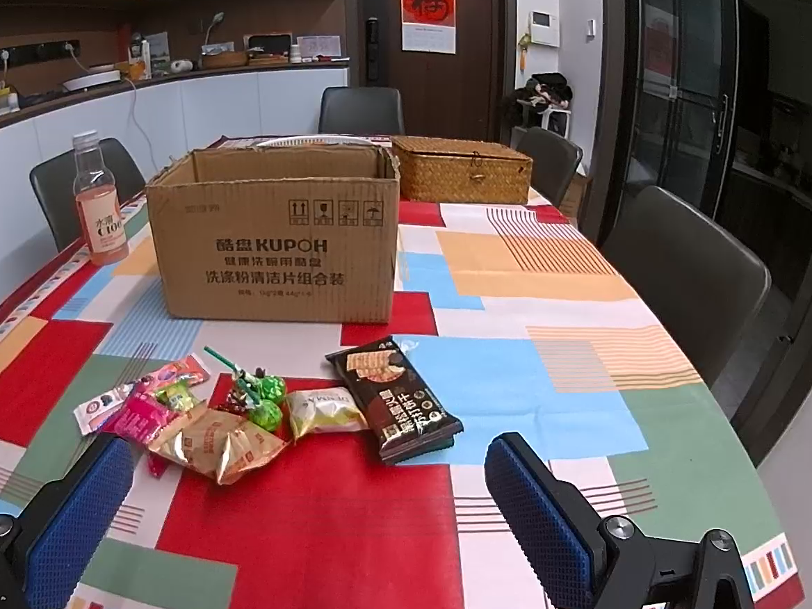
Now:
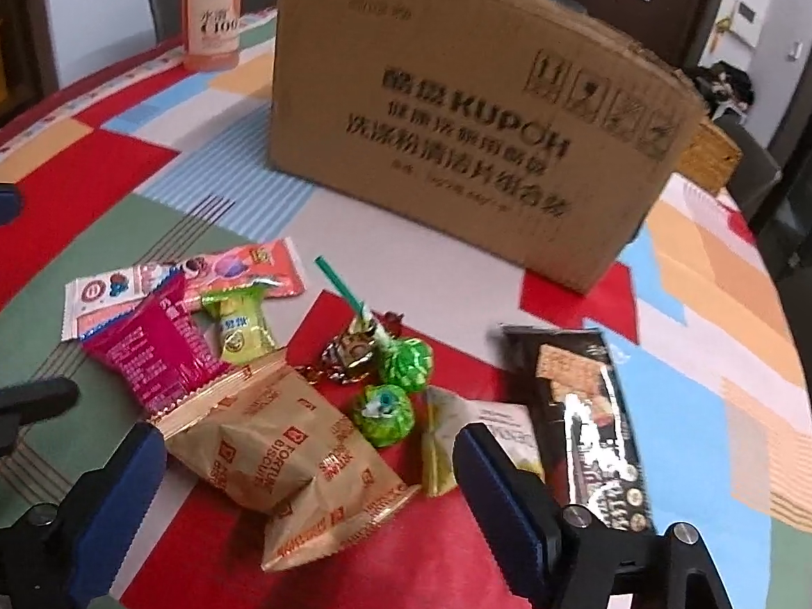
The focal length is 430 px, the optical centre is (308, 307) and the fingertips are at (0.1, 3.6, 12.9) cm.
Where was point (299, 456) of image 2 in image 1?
[221, 432]
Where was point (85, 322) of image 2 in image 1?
[94, 422]
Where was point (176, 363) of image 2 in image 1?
[153, 418]
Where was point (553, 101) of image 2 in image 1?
[307, 223]
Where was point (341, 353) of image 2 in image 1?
[236, 395]
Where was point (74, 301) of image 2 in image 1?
[82, 416]
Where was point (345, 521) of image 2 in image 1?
[256, 460]
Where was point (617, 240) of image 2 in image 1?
[384, 283]
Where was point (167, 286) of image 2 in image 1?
[134, 390]
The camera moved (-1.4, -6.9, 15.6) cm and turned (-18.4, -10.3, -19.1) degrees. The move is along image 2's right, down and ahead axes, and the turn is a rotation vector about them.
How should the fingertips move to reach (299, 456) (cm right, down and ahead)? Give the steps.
Same point in image 1: (221, 432)
Lens distortion: small
Corrected for the turn = (221, 432) rotated by (18.4, 10.3, 19.1) degrees = (288, 271)
Parallax in y = 271 − 456 = -185 px
Pixels from centre = 271 − 307 = -36 px
Depth = (focal length × move down − pixels from centre × move ahead) / parallax = (430 × (-6.9) − (-36) × 15.6) / (-185) = (-2967 − (-561.6)) / (-185) = -2405.4 / (-185) = 13.0 cm
Right of the camera ≈ -0.3 cm
Down from the camera ≈ 4.7 cm
Offset = (right, down, depth) − fingertips = (-0.3, 4.7, 13.0) − (0.1, 3.6, 12.9) = (-0.4, 1.1, 0.1) cm
If I closed now, would that point be between the fingertips? maybe
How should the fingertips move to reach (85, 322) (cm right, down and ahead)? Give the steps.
Same point in image 1: (94, 422)
Lens distortion: too large to triangulate
Estimated depth ≈ 18.5 cm
Right of the camera ≈ -10.6 cm
Down from the camera ≈ 0.7 cm
Offset = (right, down, depth) − fingertips = (-10.6, 0.7, 18.5) − (0.1, 3.6, 12.9) = (-10.7, -2.9, 5.6) cm
If I closed now, would that point be between the fingertips? no
